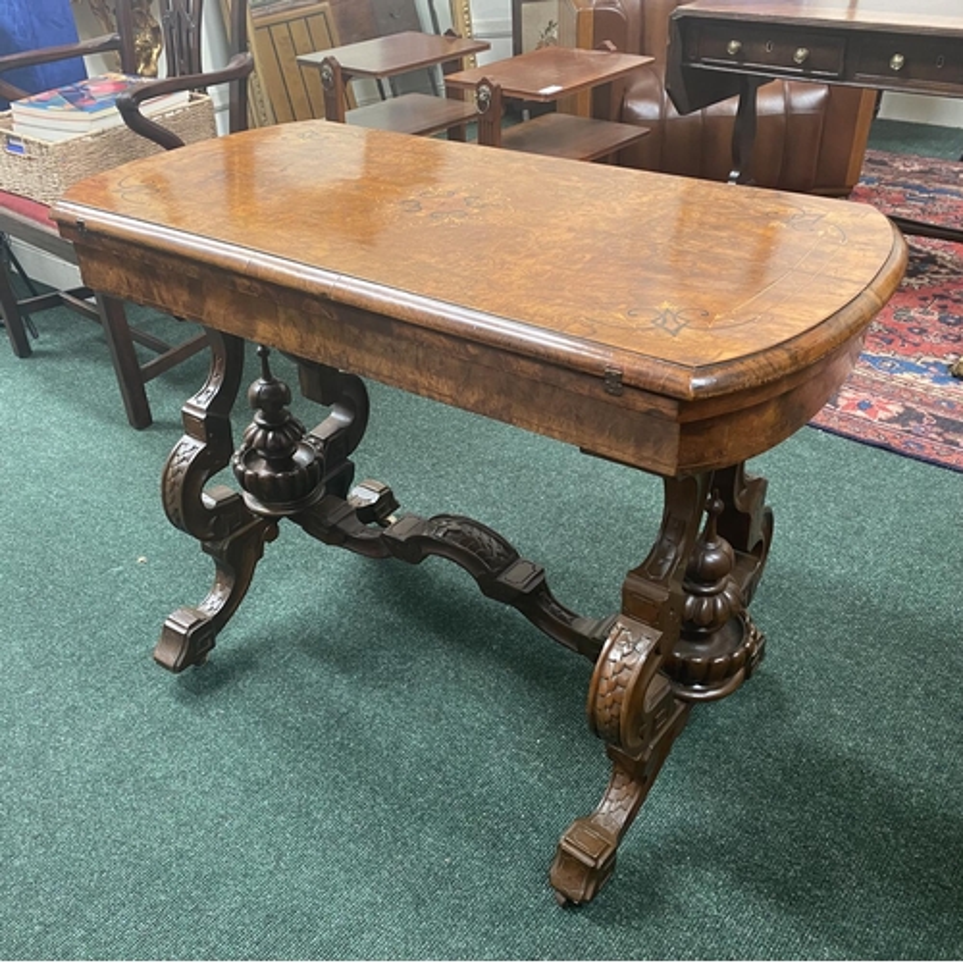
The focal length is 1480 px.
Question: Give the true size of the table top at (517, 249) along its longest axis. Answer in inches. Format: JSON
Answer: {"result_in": 34.6}

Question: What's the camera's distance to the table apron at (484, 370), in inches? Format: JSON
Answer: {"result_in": 58.8}

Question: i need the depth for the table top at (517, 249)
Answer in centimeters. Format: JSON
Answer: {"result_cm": 159.3}

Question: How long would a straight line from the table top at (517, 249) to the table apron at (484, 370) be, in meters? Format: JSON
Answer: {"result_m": 0.174}

